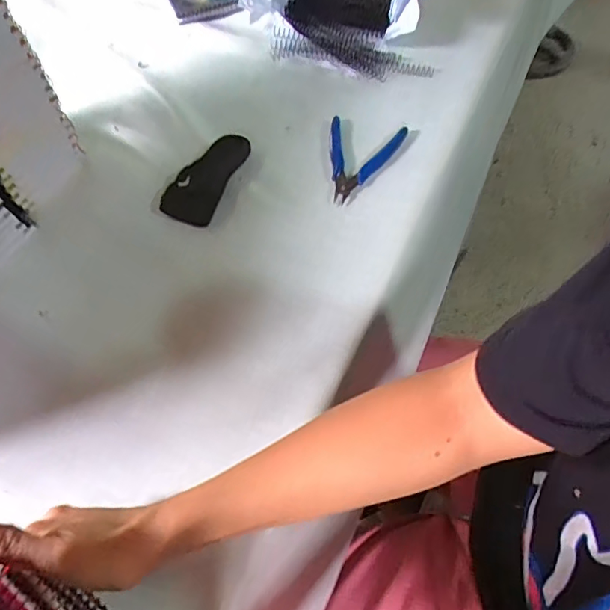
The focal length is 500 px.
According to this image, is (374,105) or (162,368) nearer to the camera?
(162,368)

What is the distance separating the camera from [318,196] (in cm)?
49.9

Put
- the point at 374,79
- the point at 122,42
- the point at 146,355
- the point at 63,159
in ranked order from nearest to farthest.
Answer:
the point at 146,355, the point at 63,159, the point at 374,79, the point at 122,42

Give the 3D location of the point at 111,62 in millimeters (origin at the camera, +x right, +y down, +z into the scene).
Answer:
(-258, -324, 664)

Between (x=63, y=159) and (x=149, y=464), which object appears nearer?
(x=149, y=464)

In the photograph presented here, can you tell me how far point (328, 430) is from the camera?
0.312 m

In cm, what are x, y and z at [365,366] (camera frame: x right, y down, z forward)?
(5.4, 5.5, 44.5)

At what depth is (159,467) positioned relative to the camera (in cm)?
38.1

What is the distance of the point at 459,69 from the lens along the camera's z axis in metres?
0.622

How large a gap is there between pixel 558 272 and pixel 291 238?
4.123 ft

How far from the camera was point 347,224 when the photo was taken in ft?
1.584

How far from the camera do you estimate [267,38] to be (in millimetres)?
631

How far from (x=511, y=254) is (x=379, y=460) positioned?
4.255 ft

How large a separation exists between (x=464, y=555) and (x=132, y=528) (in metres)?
0.302

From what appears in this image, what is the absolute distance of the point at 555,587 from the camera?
29.3 centimetres

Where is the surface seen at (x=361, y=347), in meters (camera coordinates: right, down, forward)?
(0.049, 0.037, 0.429)

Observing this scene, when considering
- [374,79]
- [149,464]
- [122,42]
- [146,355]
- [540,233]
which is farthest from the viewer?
[540,233]

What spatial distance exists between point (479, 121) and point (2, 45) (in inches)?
24.75

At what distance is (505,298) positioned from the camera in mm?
1400

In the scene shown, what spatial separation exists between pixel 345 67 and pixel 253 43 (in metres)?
0.132

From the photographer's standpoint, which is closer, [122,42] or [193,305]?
[193,305]

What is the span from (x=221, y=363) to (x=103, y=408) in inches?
3.97

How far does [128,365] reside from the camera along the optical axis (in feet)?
1.390
